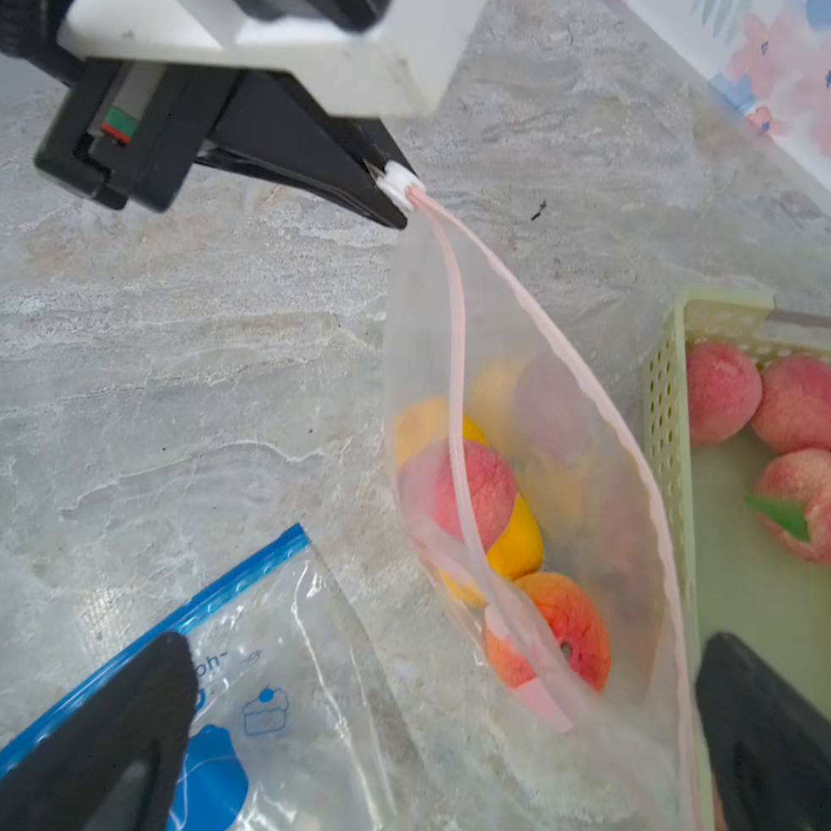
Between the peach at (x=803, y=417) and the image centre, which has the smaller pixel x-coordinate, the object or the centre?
The centre
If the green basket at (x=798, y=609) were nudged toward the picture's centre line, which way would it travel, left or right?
Left
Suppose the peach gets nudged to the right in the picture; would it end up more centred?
No
